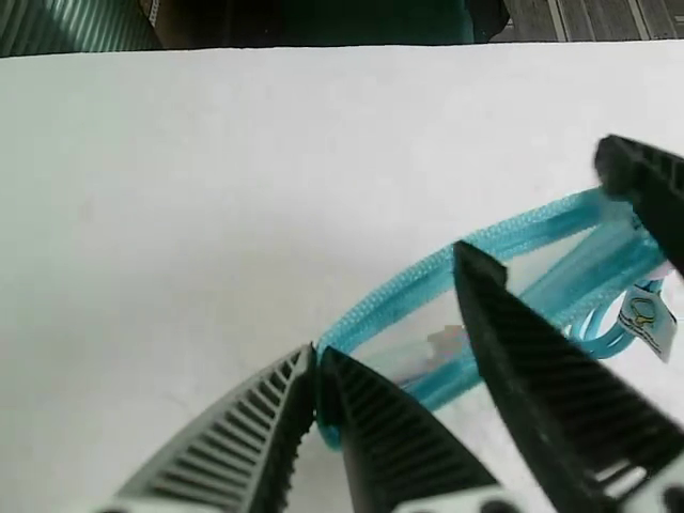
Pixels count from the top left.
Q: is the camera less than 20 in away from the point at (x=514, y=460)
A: Yep.
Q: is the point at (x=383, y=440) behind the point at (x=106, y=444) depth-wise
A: Nope.
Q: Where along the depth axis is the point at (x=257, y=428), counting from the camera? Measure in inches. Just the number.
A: 3.9
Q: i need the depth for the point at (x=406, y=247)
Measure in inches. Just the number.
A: 13.7
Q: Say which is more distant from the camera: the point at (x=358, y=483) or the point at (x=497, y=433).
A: point at (x=497, y=433)
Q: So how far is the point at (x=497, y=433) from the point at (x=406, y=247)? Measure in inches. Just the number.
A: 5.4
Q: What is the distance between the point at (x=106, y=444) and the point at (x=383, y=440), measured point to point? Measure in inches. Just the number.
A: 10.9
